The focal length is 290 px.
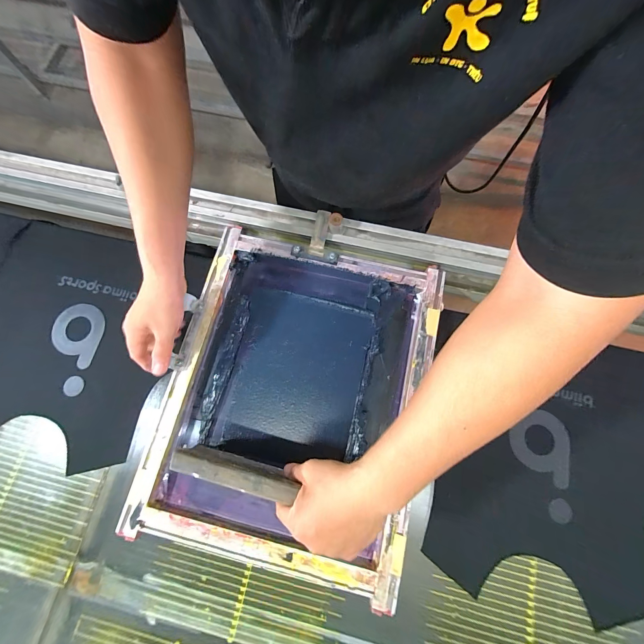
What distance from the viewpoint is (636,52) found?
0.435 ft

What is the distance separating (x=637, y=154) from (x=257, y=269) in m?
0.47

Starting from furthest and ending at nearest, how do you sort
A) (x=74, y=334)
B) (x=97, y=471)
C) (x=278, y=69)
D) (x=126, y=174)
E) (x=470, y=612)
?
(x=74, y=334), (x=97, y=471), (x=470, y=612), (x=126, y=174), (x=278, y=69)

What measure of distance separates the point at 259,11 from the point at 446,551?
626 mm

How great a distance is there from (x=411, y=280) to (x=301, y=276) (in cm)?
19.4

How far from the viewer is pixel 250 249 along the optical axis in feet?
1.71

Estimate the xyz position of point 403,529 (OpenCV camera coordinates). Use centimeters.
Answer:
(11.5, 29.1, 40.7)

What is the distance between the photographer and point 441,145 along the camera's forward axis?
0.26 m

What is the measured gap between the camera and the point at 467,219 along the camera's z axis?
1.60 meters

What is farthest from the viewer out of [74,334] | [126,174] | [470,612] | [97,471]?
[74,334]

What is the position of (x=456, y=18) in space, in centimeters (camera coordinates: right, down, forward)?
(7.5, -17.0, 16.2)

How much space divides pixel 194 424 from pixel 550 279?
0.49 m

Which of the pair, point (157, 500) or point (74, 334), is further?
point (74, 334)

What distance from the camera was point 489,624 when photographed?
397mm

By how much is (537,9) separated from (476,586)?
60.2 centimetres

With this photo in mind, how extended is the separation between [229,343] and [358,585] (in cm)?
39.2

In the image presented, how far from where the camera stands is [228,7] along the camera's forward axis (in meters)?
0.21

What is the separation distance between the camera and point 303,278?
0.53 m

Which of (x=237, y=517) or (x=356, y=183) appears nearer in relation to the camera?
(x=356, y=183)

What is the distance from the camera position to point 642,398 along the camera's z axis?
484 mm

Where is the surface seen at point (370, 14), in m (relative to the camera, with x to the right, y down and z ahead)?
(0.029, -0.186, 0.176)

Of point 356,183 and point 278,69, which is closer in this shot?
point 278,69

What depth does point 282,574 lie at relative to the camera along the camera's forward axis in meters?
0.41
